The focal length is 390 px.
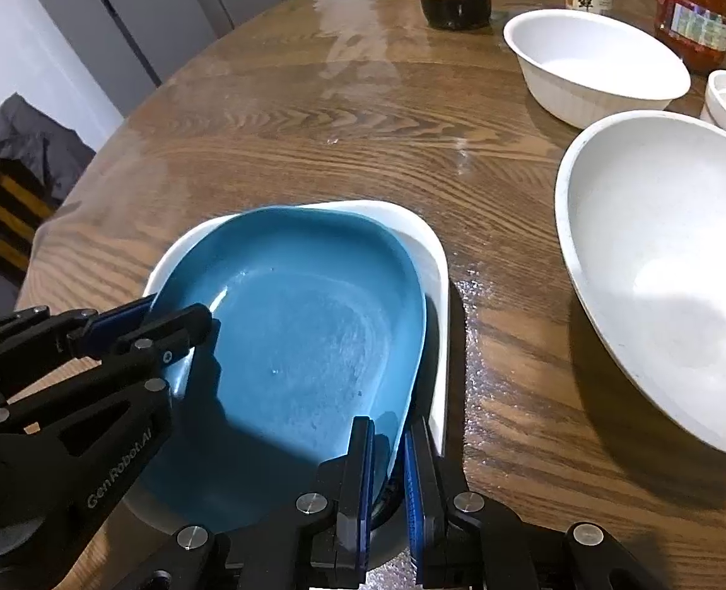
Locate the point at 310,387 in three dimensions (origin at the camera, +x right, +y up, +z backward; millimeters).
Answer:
(-20, -35, -144)

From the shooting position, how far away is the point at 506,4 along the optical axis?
294 millimetres

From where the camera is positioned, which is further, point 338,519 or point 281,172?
point 281,172

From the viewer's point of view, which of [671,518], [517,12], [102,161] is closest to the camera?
[671,518]

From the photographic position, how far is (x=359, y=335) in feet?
0.48

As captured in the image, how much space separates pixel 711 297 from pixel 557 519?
0.12m

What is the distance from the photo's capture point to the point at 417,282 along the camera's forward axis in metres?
0.13

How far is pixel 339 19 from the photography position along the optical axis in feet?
1.13

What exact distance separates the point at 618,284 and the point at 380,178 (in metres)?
0.14

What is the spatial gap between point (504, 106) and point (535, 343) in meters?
0.16

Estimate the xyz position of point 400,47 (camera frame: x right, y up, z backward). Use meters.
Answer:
(0.028, 0.210, -0.280)

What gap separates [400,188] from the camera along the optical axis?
0.20 m

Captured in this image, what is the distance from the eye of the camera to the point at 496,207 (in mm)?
183

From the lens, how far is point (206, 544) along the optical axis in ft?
0.20

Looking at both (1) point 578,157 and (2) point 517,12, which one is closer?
(1) point 578,157

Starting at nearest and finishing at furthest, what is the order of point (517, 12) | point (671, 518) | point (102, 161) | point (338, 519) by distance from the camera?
point (338, 519)
point (671, 518)
point (517, 12)
point (102, 161)

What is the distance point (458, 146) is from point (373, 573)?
218 mm

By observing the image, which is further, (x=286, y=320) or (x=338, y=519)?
(x=286, y=320)

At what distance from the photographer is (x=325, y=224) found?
15.6 centimetres

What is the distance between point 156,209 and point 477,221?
0.23 m

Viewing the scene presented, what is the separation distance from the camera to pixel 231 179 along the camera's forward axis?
247mm

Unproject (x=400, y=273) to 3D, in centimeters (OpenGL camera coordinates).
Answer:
(1.3, 0.8, -14.0)

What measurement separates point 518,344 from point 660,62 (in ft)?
0.68
